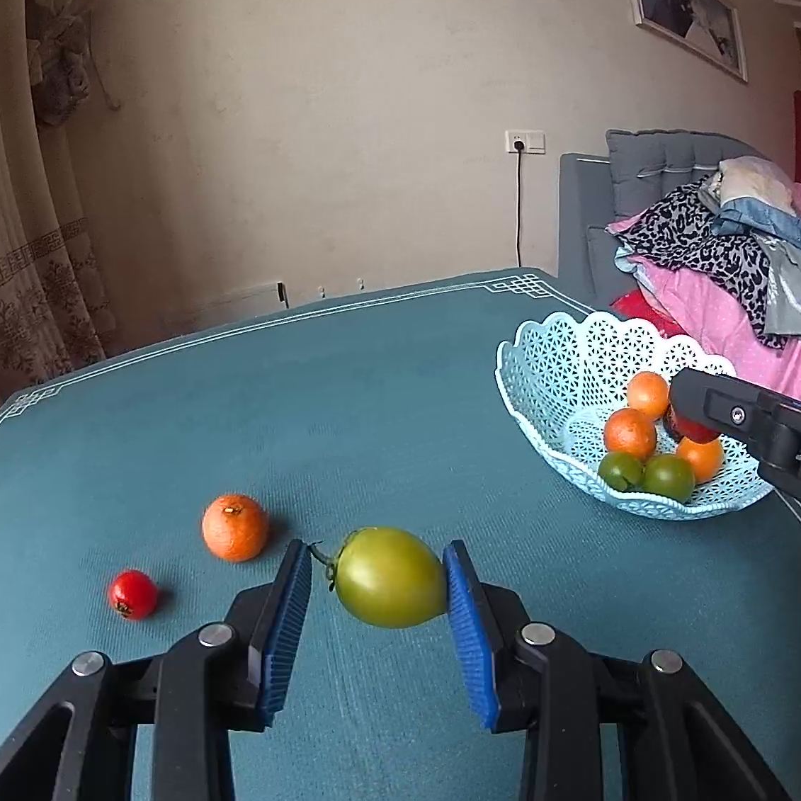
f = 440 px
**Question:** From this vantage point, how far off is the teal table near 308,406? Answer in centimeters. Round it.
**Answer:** 36 centimeters

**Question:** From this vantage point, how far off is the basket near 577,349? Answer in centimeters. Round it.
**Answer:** 33 centimeters

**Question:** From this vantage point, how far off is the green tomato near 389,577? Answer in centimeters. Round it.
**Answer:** 11 centimeters

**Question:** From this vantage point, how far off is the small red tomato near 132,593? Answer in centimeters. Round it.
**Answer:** 21 centimeters

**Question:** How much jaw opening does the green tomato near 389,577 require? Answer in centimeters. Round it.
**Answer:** 3 centimeters

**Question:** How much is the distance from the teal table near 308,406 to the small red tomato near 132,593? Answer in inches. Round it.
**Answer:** 8 inches

